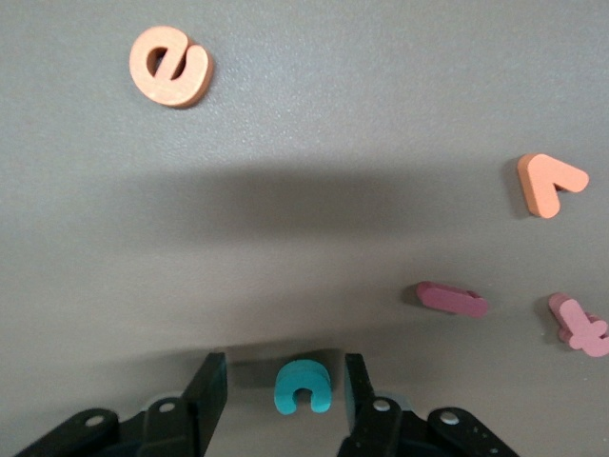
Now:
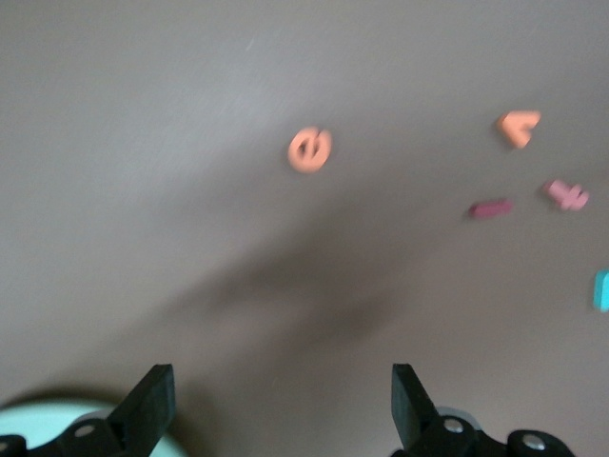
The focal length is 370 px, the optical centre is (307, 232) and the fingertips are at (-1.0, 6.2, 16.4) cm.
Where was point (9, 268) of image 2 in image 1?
out of view
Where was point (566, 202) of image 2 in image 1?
[578, 338]
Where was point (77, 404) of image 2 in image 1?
out of view
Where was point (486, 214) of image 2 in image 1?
[441, 304]
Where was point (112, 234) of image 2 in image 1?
out of view
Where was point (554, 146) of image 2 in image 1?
[592, 241]
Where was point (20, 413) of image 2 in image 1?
out of view
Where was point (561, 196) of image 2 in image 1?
[573, 326]
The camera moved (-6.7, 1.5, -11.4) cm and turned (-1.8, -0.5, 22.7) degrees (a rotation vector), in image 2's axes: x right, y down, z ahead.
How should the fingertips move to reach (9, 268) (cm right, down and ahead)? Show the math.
Match in image 1: out of view, so can't triangulate
Estimated depth: about 23.6 cm
Right of the camera: about -19.3 cm
Down from the camera: about 2.3 cm
From the fingertips = (right, down, depth) - fingertips = (-19.3, 2.3, 23.6) - (-1.0, 6.2, 16.4) = (-18.3, -3.9, 7.2) cm
Would closing now pinch that exact spot? no
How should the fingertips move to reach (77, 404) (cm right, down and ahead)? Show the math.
Match in image 1: out of view, so can't triangulate
Estimated depth: about 25.1 cm
Right of the camera: about -15.8 cm
Down from the camera: about 11.8 cm
From the fingertips = (right, down, depth) - fingertips = (-15.8, 11.8, 25.1) - (-1.0, 6.2, 16.4) = (-14.8, 5.6, 8.7) cm
Would closing now pinch that exact spot? no
